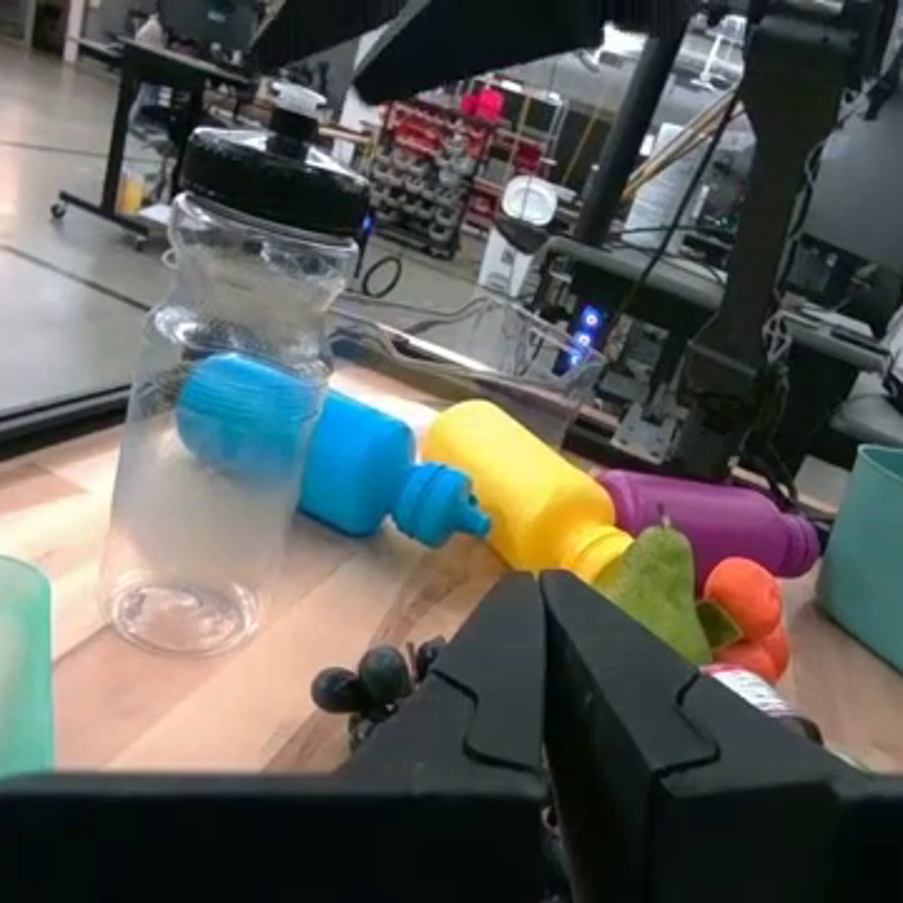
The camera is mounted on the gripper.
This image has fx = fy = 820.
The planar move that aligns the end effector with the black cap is 8.4 centimeters left and 5.3 centimeters up.
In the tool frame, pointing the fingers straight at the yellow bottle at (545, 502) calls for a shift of 3.4 centimeters right and 12.8 centimeters down.
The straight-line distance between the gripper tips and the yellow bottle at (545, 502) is 36.0 centimeters.
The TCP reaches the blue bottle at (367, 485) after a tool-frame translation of 6.8 centimeters left, 11.8 centimeters down and 33.6 centimeters forward.
